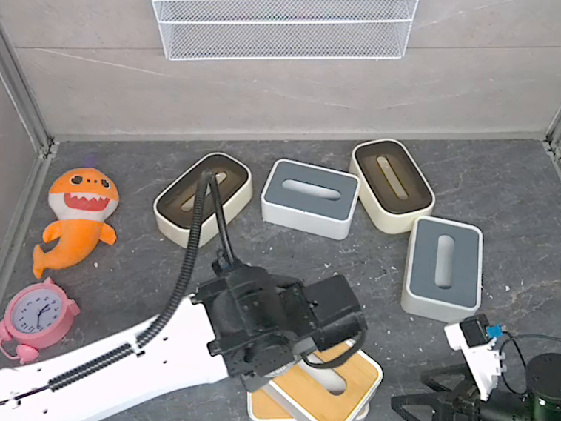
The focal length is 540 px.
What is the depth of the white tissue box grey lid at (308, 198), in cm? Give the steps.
Edge pixels: (261, 188), (355, 208)
Physical size ~ 18.9 cm
Size in the image = sqrt((355 - 261)**2 + (208 - 188)**2) = 96 px
Depth = focal length * physical size / size in the image = 540 * 18.9 / 96 = 106.3 cm
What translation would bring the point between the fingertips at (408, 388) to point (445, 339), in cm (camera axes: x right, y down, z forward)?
3.3, -7.9, -5.1
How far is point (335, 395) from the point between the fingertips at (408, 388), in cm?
10.5
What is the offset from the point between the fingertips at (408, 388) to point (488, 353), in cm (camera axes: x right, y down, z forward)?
7.9, -6.8, -6.7
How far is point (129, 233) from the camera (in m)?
1.07
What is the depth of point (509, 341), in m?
0.64
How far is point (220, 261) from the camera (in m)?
0.61
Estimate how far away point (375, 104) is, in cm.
121.1
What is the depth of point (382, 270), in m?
1.02
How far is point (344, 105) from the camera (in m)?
1.21
